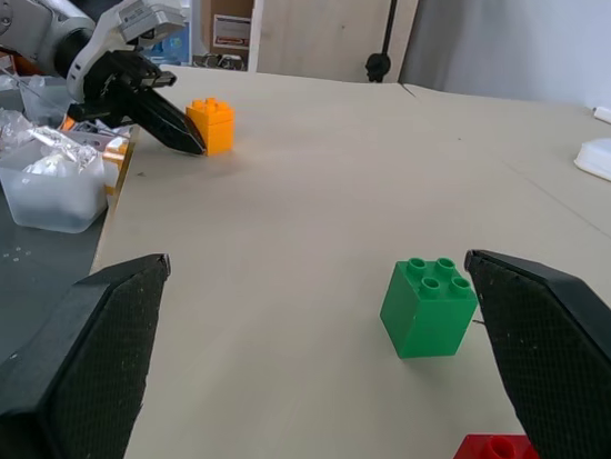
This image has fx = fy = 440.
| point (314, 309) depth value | 243 mm |
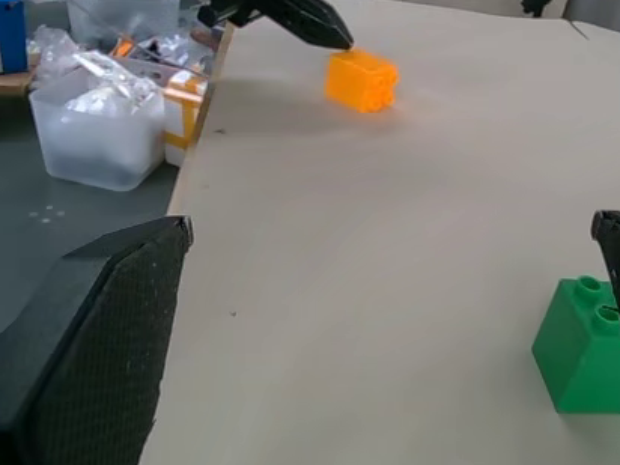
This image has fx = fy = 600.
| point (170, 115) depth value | 1292 mm |
